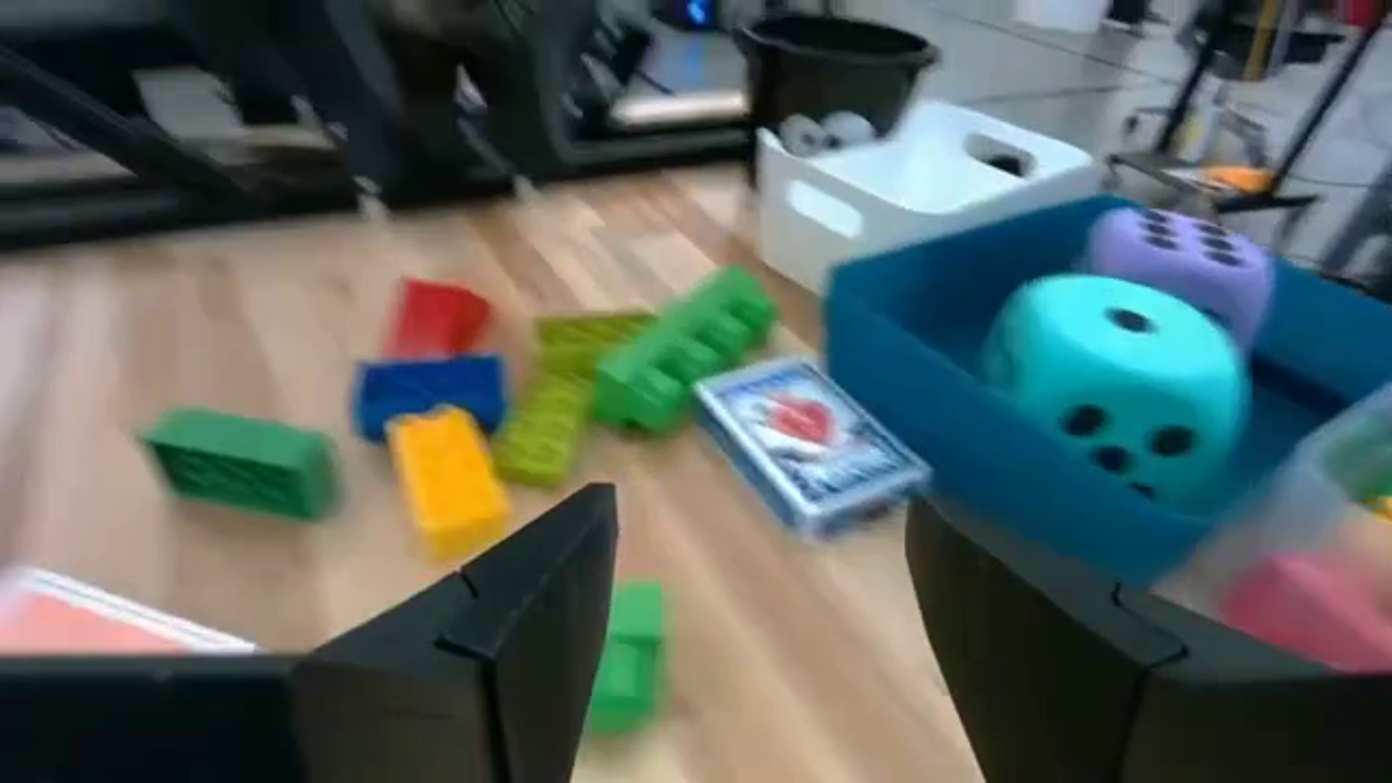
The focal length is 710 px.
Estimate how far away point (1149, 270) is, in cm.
34.5
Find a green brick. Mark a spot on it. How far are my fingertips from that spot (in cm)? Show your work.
Where the fingertips would meet: pixel (765, 514), depth ~ 10.9 cm
Green brick: pixel (631, 640), depth ~ 21.8 cm
Ahead = object depth - fingertip depth = 21.8 - 10.9 = 10.9 cm
Right of the fingertips ~ -3.0 cm
Down from the fingertips ~ 5.8 cm
Total distance = sqrt(ahead**2 + right**2 + down**2) = sqrt(10.9**2 + (-3.0)**2 + 5.8**2) = 12.7 cm
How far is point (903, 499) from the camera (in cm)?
30.7
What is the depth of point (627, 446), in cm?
32.7
